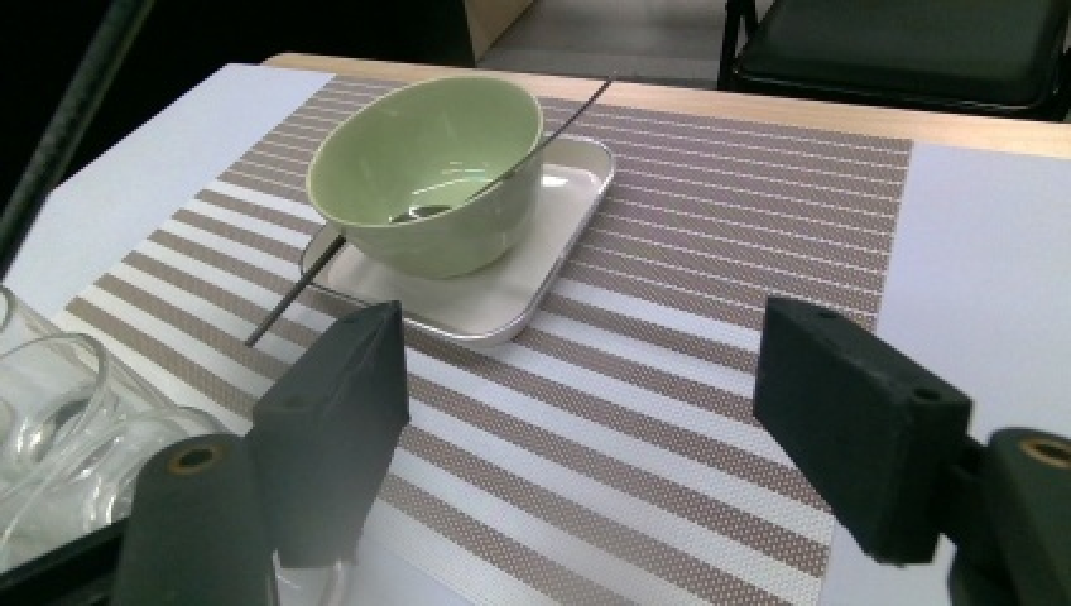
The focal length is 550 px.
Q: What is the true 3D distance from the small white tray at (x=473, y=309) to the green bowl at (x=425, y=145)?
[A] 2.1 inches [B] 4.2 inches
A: B
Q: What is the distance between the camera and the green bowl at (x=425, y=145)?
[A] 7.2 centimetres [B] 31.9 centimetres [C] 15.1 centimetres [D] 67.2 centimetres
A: B
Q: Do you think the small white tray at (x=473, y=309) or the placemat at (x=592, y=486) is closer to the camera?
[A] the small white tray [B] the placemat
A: B
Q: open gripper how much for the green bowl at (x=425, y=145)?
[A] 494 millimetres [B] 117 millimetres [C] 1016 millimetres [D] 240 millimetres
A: B
